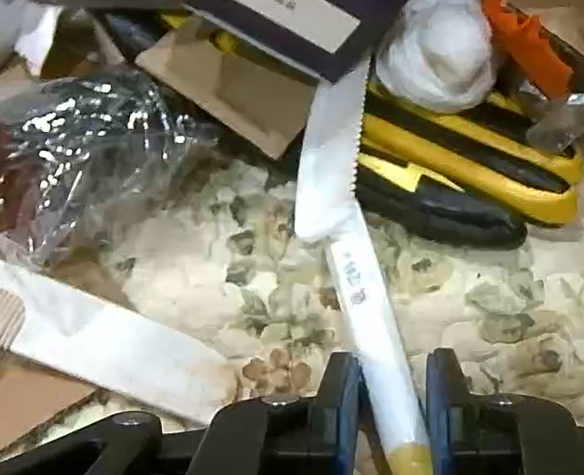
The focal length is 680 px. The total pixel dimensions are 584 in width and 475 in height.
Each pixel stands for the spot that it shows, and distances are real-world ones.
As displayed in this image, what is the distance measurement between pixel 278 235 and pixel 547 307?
0.08 meters

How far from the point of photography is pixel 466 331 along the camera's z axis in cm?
17.7

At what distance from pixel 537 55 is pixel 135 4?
13.1cm

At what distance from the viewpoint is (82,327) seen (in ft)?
0.59

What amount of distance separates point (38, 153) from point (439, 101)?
12.6 cm

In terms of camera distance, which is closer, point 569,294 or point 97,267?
point 569,294

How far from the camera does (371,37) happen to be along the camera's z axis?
0.20 meters

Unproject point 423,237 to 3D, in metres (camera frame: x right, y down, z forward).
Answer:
(0.040, 0.000, 0.203)

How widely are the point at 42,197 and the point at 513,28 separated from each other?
0.14 m

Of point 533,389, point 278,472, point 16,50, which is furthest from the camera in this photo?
point 16,50

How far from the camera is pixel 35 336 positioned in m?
0.18

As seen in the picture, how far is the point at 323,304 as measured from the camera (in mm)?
190

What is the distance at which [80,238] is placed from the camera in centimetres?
19.0

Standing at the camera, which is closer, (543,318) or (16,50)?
(543,318)

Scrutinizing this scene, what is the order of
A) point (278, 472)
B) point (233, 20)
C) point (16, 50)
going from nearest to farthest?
point (278, 472) → point (233, 20) → point (16, 50)

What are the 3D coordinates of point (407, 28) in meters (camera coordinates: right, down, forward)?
(0.037, -0.068, 0.212)

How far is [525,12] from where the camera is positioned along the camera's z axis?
184 millimetres

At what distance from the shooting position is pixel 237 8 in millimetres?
201

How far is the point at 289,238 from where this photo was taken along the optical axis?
211 mm

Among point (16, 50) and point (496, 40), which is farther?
point (16, 50)

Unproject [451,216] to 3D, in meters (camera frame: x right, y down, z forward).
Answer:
(0.046, -0.006, 0.192)

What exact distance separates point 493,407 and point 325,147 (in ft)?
0.39

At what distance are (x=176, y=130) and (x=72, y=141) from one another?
3.5 centimetres
